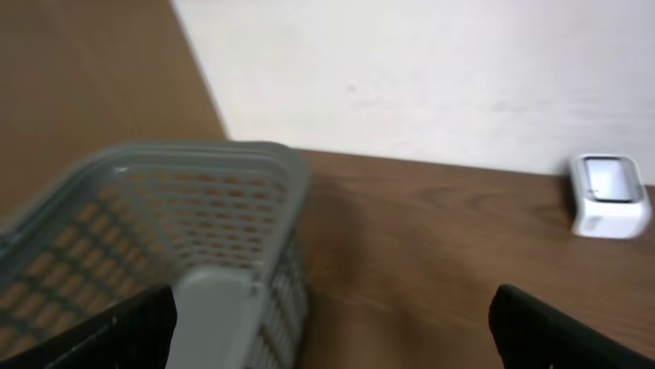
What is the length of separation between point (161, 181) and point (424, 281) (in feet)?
1.38

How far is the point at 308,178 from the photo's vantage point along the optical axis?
1.095 feet

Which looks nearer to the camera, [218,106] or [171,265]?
[171,265]

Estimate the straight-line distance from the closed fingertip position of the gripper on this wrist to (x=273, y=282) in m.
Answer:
0.18

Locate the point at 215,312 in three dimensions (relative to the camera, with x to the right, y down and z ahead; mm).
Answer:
(-181, 200, 522)

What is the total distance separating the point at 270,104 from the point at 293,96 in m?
0.07

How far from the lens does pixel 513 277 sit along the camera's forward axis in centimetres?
52.1

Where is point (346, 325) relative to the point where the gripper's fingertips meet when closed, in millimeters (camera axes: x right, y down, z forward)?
(26, 179, 409)

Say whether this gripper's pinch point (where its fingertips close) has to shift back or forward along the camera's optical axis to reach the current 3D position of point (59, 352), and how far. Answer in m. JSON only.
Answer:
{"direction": "back", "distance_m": 0.036}

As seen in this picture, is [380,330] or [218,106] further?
[218,106]

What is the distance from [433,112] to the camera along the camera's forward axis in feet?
2.13

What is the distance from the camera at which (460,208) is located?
63.1 cm

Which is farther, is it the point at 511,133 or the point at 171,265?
the point at 511,133

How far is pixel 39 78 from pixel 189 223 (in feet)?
0.94

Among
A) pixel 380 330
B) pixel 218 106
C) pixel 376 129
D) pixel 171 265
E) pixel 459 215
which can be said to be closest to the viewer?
pixel 380 330

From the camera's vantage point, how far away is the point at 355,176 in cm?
73.2

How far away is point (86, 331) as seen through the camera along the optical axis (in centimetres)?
6.6

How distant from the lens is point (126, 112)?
595 mm

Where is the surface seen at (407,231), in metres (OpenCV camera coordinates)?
(0.143, 0.084, 0.611)

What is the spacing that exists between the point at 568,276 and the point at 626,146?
0.26 m

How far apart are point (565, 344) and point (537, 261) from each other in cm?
55.8

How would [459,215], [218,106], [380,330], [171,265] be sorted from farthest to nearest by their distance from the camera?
[218,106] > [459,215] > [171,265] > [380,330]

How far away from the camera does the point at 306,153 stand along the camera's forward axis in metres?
0.81

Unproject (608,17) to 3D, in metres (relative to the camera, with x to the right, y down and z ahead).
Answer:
(0.389, -0.233, 0.460)

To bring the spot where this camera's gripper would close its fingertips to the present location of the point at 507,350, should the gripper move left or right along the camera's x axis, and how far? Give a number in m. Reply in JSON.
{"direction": "right", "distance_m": 0.047}

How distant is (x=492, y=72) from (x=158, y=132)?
0.64 meters

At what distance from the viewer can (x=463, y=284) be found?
0.53 metres
